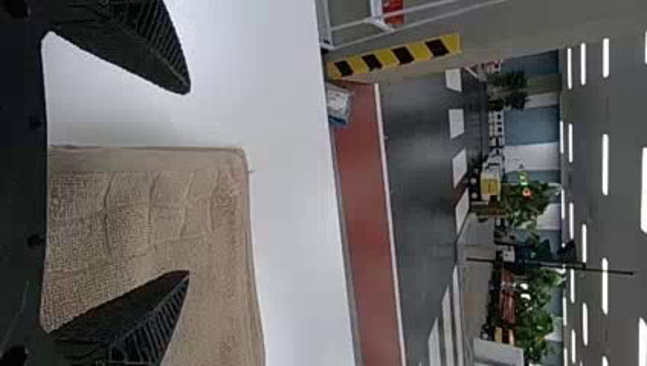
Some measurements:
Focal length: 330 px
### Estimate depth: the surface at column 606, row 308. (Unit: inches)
277.5 in, roughly.

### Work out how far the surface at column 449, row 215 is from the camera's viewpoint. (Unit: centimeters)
593.5 cm.

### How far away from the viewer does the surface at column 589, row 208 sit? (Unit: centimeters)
Its depth is about 824.7 cm.

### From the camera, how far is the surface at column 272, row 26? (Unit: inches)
The surface at column 272, row 26 sits about 14.6 in away.

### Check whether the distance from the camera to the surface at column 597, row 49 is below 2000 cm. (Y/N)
Y

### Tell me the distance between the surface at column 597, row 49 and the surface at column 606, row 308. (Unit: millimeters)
roughly 5616 mm

